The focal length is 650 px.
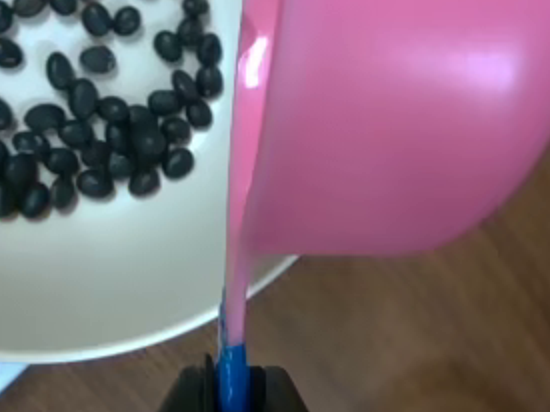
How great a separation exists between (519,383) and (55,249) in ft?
0.765

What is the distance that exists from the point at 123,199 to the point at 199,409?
5.02 inches

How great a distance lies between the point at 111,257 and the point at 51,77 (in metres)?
0.061

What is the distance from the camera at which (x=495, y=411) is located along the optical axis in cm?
31.3

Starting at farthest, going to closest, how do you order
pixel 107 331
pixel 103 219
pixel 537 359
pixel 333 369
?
pixel 537 359
pixel 333 369
pixel 103 219
pixel 107 331

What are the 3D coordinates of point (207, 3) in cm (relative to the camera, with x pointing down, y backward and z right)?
(-6.5, -20.1, -2.2)

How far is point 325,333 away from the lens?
0.279 m

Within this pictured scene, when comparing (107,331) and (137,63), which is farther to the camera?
(137,63)

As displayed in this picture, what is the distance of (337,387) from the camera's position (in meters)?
0.283

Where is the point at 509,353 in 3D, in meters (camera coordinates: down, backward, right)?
(0.068, -0.314, 0.109)

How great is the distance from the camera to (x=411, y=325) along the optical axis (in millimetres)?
294

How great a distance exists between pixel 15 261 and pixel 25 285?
14 mm

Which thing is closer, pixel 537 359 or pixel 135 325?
pixel 135 325

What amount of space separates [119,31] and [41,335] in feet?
0.326

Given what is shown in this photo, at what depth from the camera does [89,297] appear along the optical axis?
0.523ft

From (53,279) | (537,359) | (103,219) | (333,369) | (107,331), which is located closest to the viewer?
(107,331)

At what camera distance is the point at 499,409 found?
314 mm

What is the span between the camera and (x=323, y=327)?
278 mm

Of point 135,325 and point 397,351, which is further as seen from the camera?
point 397,351

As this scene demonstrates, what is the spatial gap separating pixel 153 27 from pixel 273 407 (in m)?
0.150

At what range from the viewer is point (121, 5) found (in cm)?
19.7

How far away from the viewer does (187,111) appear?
205mm

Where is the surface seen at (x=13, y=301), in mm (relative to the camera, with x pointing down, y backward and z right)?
(23, -155, -64)
